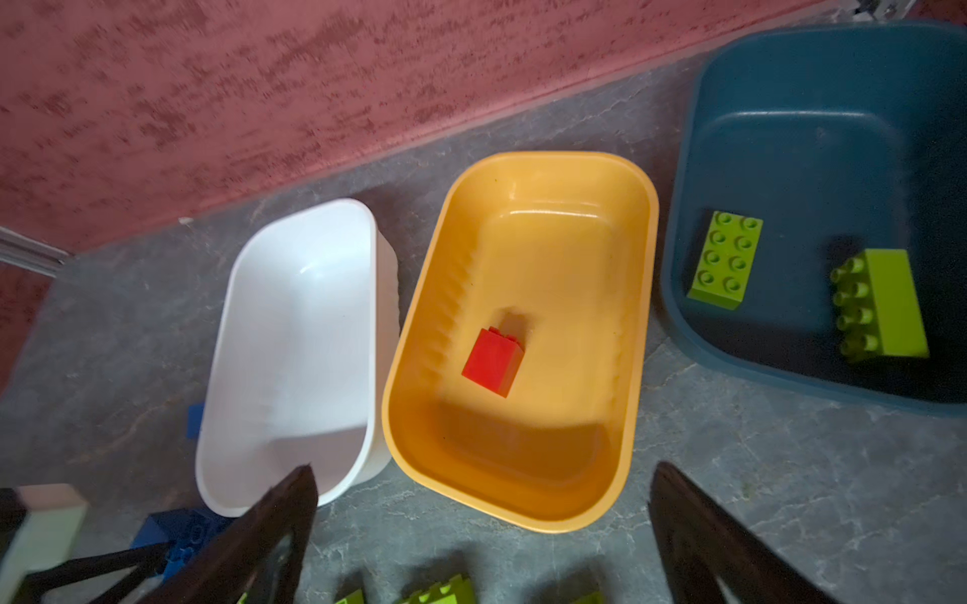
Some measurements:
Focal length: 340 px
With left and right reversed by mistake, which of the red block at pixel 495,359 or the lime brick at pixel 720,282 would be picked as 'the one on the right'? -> The red block.
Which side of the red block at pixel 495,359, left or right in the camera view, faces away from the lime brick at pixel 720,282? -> Left.
